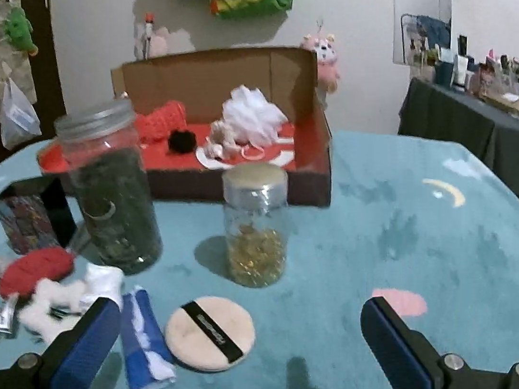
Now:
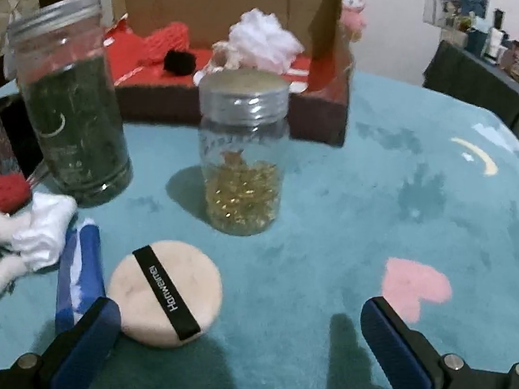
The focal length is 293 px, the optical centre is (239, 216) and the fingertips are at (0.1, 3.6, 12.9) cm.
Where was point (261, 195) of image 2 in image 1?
[272, 255]
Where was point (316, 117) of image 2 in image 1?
[306, 187]
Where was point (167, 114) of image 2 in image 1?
[185, 193]
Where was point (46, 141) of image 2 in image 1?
[96, 223]
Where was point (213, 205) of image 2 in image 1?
[237, 267]
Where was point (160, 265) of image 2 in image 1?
[206, 314]
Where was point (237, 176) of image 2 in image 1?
[251, 243]
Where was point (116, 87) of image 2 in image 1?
[146, 175]
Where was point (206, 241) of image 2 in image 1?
[235, 294]
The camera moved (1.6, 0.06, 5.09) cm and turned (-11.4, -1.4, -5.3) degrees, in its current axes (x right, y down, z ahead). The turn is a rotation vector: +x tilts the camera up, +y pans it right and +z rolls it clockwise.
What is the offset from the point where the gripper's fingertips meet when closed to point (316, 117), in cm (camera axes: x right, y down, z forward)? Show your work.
Match in image 1: (306, 187)
Lens distortion: too large to triangulate
Depth ≈ 20.5 cm
Right of the camera ≈ 5.7 cm
Down from the camera ≈ -7.4 cm
Offset = (right, down, depth) − fingertips = (5.7, -7.4, 20.5) − (0.1, 3.6, 12.9) = (5.6, -11.0, 7.6) cm
Between the fingers? no
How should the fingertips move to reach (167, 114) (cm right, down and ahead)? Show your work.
Match in image 1: (185, 193)
Lens distortion: too large to triangulate
Depth ≈ 23.8 cm
Right of the camera ≈ -6.2 cm
Down from the camera ≈ -8.9 cm
Offset = (right, down, depth) − fingertips = (-6.2, -8.9, 23.8) − (0.1, 3.6, 12.9) = (-6.3, -12.5, 10.9) cm
Between the fingers? no
